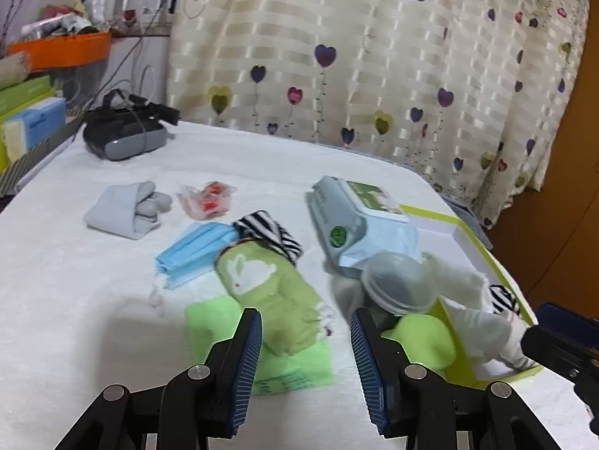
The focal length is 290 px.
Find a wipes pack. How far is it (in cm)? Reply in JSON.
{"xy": [358, 222], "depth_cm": 29.2}
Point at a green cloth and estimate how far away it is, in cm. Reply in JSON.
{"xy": [211, 321], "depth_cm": 22.2}
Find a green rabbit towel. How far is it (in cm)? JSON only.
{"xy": [256, 276], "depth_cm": 24.1}
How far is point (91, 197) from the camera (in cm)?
30.0
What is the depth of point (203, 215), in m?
0.318
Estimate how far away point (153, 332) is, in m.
0.201
